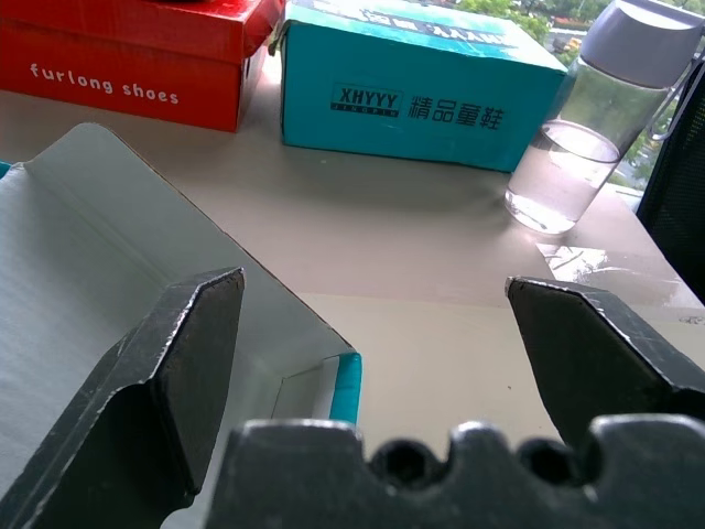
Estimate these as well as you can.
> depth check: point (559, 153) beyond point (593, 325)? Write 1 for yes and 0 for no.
1
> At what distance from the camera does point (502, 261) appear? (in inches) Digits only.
12.4
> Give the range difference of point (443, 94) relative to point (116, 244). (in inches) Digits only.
6.5
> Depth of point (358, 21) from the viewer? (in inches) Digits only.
13.0
